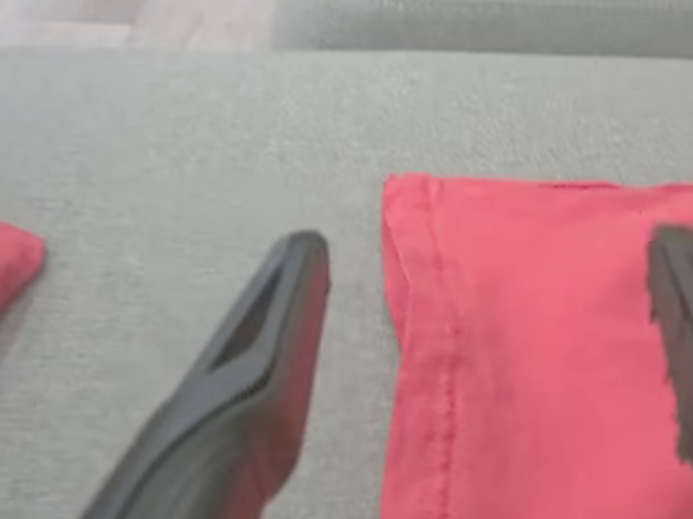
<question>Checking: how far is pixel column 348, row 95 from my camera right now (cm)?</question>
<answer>39.1cm</answer>
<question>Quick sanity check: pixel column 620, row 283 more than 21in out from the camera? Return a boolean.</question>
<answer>false</answer>
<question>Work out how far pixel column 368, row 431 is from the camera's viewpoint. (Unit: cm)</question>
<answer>23.7cm</answer>
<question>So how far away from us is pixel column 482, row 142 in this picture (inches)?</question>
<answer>13.8in</answer>
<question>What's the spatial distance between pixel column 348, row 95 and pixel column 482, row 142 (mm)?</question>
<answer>76mm</answer>
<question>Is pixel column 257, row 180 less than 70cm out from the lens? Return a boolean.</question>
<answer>true</answer>
